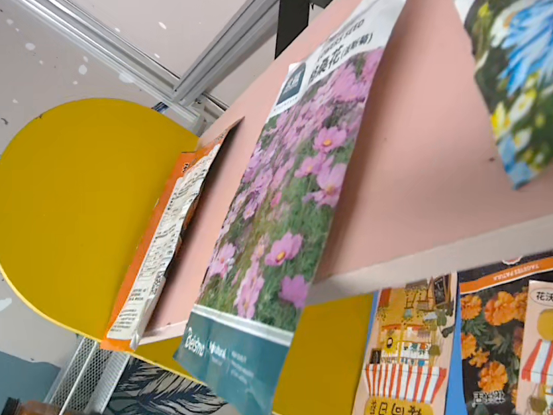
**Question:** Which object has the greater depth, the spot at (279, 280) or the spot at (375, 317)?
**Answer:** The spot at (375, 317).

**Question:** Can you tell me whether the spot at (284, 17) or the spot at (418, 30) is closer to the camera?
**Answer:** The spot at (418, 30).

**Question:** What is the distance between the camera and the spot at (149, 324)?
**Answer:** 29.4 cm.

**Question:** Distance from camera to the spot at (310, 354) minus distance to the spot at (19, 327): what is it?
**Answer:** -22.3 cm.

